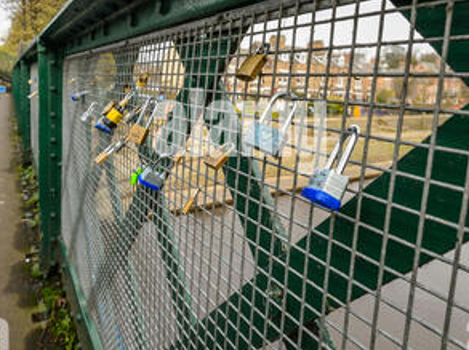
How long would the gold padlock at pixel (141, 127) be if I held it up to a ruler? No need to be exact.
8 centimetres

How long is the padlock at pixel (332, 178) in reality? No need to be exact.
9 centimetres

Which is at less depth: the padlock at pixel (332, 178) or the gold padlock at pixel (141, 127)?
the padlock

